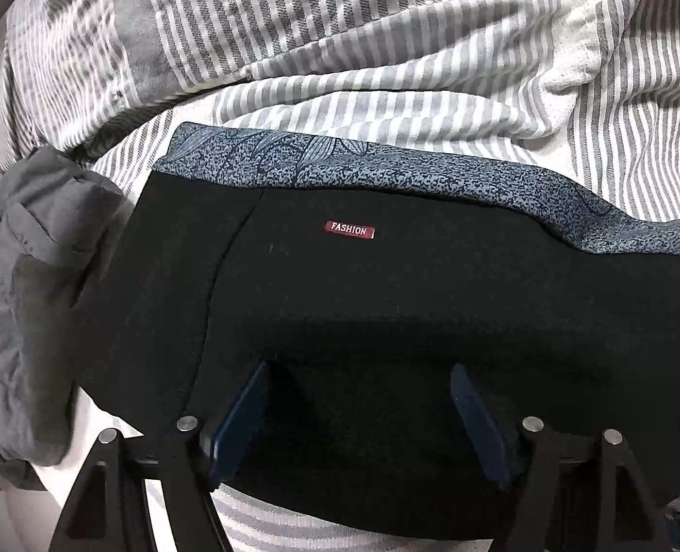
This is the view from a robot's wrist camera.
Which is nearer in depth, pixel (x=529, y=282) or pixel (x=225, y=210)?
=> Between pixel (x=225, y=210) and pixel (x=529, y=282), the nearer to the camera turns out to be pixel (x=529, y=282).
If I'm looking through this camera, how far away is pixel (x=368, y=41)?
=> The distance between the lens and pixel (x=368, y=41) is 18.1 centimeters.
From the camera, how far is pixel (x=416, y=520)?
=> The distance from the camera to pixel (x=416, y=520) is 8.6 centimeters.
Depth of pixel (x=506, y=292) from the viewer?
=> The camera sees pixel (x=506, y=292) at a depth of 11.5 centimeters.
